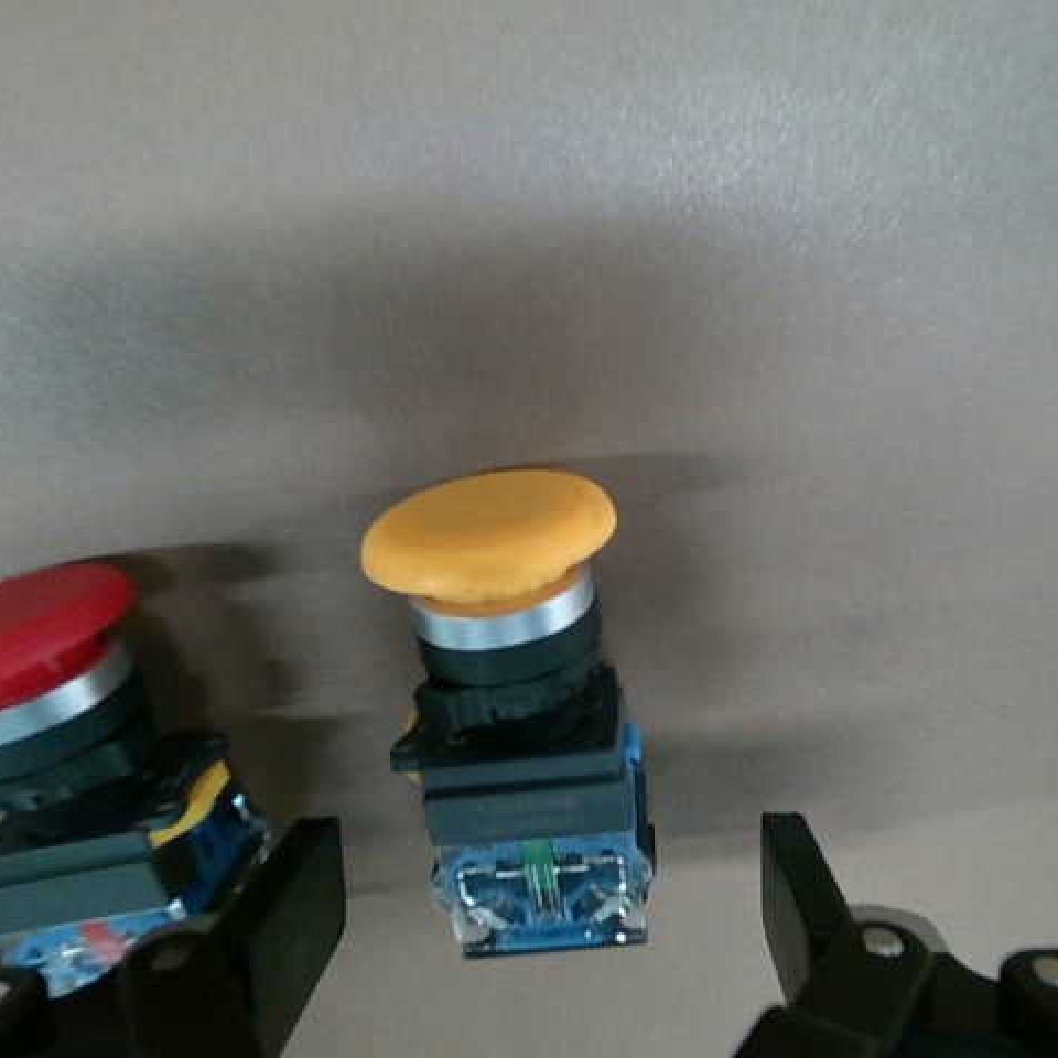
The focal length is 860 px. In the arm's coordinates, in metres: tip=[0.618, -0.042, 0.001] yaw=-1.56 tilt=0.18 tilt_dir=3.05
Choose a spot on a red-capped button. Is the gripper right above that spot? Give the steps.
Red-capped button: at (12, 640)
Where the gripper would land: (550, 842)
Error right in the picture ≈ -0.084 m
Error up in the picture ≈ 0.049 m
Picture right, in the arm's axes = (cos(yaw), sin(yaw)) = (cos(-1.56), sin(-1.56)) = (0.011, -1.000)
Picture up, in the arm's axes = (-sin(yaw), cos(yaw)) = (1.000, 0.011)
Move = error right * picture right + error up * picture up = -0.084 * (0.011, -1.000) + 0.049 * (1.000, 0.011) = (0.048, 0.085) m
New position = tip + move = (0.618, -0.042) + (0.048, 0.085) = (0.666, 0.043) m
Distance to move = sqrt(0.048^2 + 0.085^2) = 0.098 m
Lined up (within 0.02 m)? 0.098 >= 0.02, so no
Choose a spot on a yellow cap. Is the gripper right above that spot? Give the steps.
Yellow cap: at (486, 538)
Where the gripper would land: (550, 842)
Error right in the picture ≈ -0.007 m
Error up in the picture ≈ 0.065 m
Picture right, in the arm's axes = (cos(yaw), sin(yaw)) = (cos(-1.56), sin(-1.56)) = (0.011, -1.000)
Picture up, in the arm's axes = (-sin(yaw), cos(yaw)) = (1.000, 0.011)
Move = error right * picture right + error up * picture up = -0.007 * (0.011, -1.000) + 0.065 * (1.000, 0.011) = (0.065, 0.008) m
New position = tip + move = (0.618, -0.042) + (0.065, 0.008) = (0.683, -0.034) m
Distance to move = sqrt(0.065^2 + 0.008^2) = 0.065 m
Lined up (within 0.02 m)? 0.065 >= 0.02, so no
